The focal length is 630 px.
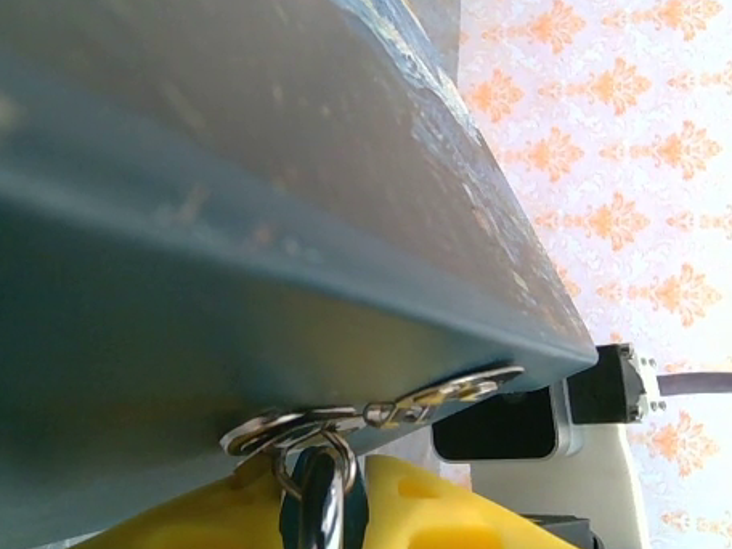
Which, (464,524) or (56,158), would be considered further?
(464,524)

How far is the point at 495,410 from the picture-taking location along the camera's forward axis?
199mm

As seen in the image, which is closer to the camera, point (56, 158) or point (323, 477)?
point (56, 158)

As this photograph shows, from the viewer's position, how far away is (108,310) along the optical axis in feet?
0.14

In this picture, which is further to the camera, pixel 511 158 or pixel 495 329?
pixel 511 158

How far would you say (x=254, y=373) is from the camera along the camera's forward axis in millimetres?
63

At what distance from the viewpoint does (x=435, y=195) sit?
0.09 m

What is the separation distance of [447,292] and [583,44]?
69.2 cm

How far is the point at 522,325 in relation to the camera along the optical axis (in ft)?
0.33

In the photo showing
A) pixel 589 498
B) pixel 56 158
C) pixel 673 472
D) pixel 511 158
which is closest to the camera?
pixel 56 158

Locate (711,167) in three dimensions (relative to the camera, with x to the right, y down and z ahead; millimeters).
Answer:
(334, -104, 636)

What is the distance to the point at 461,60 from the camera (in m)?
0.72

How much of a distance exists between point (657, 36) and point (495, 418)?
23.71 inches

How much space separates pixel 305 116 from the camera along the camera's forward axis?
6.3cm

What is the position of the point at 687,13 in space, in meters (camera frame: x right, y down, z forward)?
(0.322, -0.262, 0.653)

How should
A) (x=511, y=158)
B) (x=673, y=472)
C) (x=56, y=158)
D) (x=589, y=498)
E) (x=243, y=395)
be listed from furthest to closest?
(x=511, y=158) → (x=673, y=472) → (x=589, y=498) → (x=243, y=395) → (x=56, y=158)

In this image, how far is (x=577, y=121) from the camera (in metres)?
0.68

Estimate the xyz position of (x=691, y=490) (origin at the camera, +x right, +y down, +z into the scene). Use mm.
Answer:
(303, 202, 617)

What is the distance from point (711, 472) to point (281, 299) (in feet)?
2.22

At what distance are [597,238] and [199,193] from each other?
0.67m

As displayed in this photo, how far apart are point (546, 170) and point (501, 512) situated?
2.123 feet

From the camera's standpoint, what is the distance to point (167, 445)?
2.97 inches

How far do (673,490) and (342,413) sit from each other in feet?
2.10
